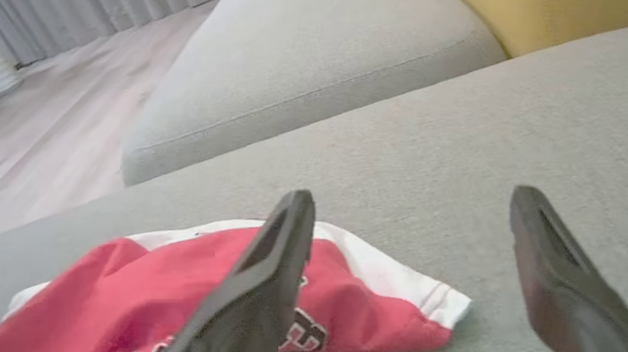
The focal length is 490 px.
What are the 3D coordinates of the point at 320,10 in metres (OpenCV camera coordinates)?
(0.012, -0.286, 0.846)

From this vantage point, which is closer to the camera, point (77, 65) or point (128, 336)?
point (128, 336)

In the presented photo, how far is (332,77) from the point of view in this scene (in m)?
0.653

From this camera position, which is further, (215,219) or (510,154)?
(215,219)

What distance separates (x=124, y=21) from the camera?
12.675 ft

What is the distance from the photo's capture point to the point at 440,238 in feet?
0.874

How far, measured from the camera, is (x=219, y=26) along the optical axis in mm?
1047

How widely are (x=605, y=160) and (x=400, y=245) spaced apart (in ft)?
0.441

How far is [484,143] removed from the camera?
0.326m

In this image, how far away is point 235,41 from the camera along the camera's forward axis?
2.863 ft

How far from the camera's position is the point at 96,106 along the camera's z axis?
231.9 cm

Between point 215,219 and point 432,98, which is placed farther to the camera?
point 432,98

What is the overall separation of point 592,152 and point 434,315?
15.3 cm

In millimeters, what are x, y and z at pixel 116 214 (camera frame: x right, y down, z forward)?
(-166, 32, 454)

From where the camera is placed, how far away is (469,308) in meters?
0.218

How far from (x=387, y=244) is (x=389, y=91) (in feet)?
1.282

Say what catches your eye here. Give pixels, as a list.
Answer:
- garment (98, 332)

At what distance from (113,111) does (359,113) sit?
6.285 feet
